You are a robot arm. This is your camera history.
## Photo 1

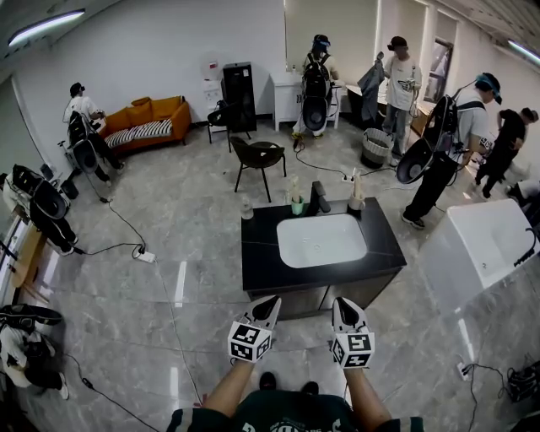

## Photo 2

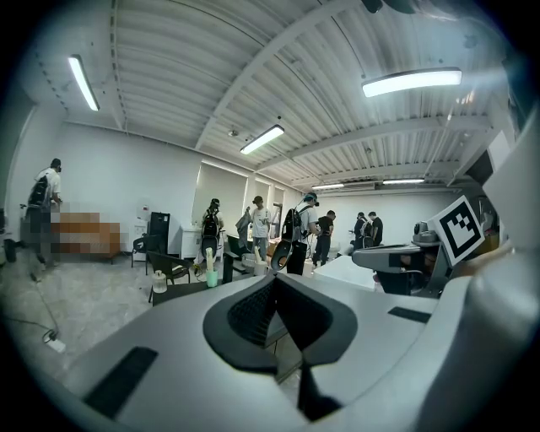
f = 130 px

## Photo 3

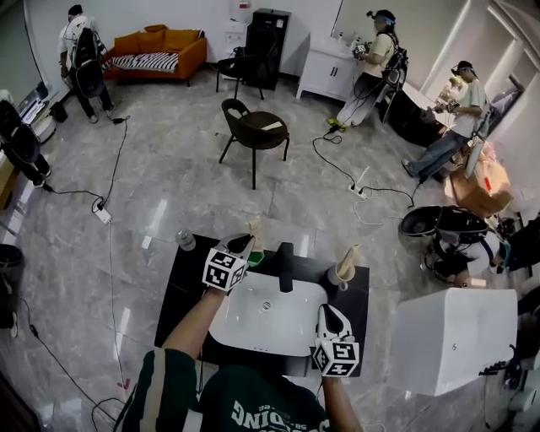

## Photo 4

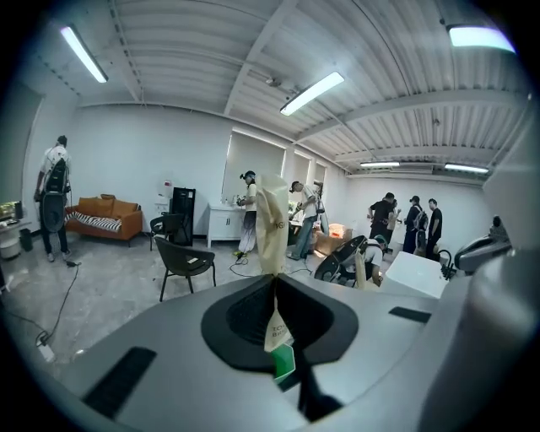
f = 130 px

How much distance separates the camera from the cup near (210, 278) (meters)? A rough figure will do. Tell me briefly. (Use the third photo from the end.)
Roughly 0.6 m.
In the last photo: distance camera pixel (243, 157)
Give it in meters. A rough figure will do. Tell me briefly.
Roughly 2.8 m.
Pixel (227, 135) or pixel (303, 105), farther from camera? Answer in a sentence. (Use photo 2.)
Pixel (227, 135) is the more distant one.
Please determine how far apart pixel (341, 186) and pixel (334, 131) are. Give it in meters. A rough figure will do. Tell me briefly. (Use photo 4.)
approx 2.6 m
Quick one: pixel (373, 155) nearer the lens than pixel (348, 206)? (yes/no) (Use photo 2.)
Yes.
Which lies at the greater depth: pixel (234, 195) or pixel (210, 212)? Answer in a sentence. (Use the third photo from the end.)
That's pixel (234, 195).
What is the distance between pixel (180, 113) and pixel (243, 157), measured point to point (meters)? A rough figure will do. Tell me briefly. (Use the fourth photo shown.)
Looks like 1.7 m.
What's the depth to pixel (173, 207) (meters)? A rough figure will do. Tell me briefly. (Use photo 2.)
2.6 m, roughly.
